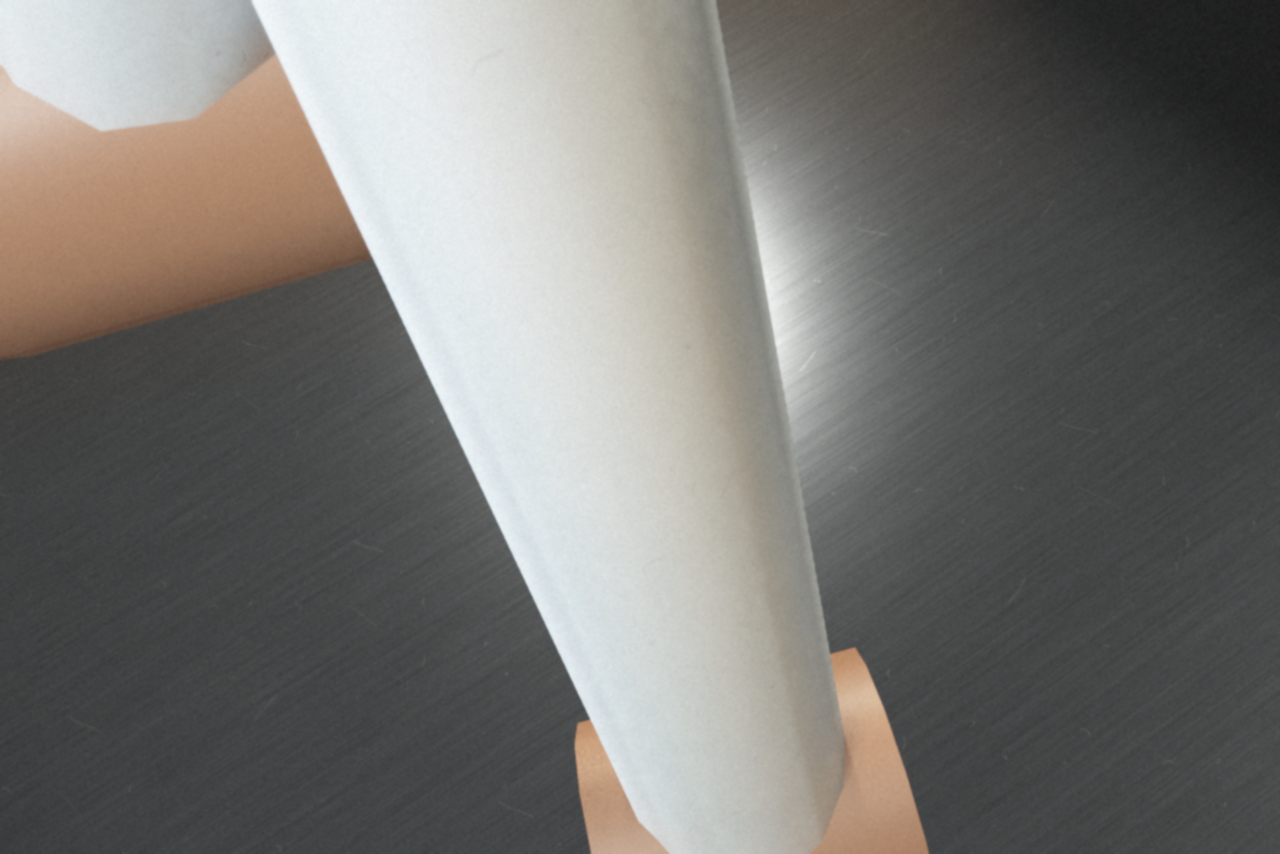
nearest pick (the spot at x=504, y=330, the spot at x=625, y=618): spot at x=504, y=330
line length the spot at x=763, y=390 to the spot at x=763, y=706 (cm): 10.7
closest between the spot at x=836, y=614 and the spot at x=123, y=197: spot at x=123, y=197
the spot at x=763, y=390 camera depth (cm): 26.6
